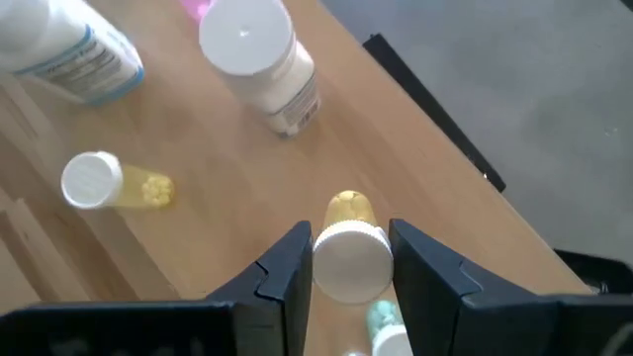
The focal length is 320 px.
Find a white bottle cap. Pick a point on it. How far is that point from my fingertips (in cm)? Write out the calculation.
Where the fingertips would meet: pixel (353, 234), depth ≈ 10.9 cm
White bottle cap: pixel (247, 33), depth ≈ 13.2 cm
Ahead = object depth − fingertip depth = 13.2 − 10.9 = 2.3 cm
Right of the fingertips ≈ -4.1 cm
Down from the fingertips ≈ -7.9 cm
Straight-line distance = √(ahead² + right² + down²) = √(2.3² + (-4.1)² + (-7.9)²) = 9.2 cm
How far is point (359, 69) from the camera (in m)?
0.21
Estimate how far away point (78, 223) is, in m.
0.36
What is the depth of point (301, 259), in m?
0.08
